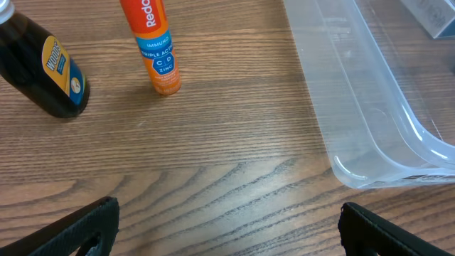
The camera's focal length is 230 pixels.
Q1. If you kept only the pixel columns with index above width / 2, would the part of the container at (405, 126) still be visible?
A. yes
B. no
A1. A

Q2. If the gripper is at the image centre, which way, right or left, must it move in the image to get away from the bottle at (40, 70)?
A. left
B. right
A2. B

